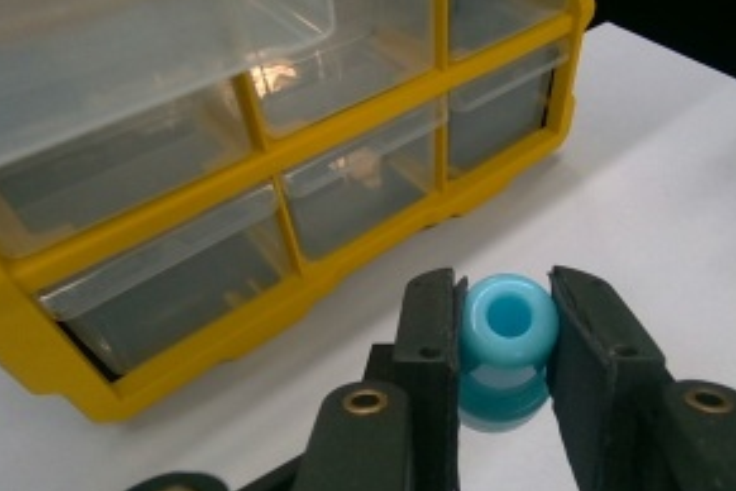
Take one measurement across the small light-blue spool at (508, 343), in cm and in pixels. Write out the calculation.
True size ≈ 2.8 cm
Endpoints: (506, 429), (511, 275)
Size in the image = sqrt((511 - 506)^2 + (429 - 275)^2) = 154 px
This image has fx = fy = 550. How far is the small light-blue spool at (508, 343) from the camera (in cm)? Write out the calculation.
Distance from the camera = focal length * true size / size in the image = 550 * 2.8 / 154 = 10.0 cm
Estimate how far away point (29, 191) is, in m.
0.214
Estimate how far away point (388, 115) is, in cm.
31.2
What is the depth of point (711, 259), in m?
0.397
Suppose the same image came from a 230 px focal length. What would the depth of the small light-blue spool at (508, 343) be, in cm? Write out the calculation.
Distance from the camera = focal length * true size / size in the image = 230 * 2.8 / 154 = 4.2 cm
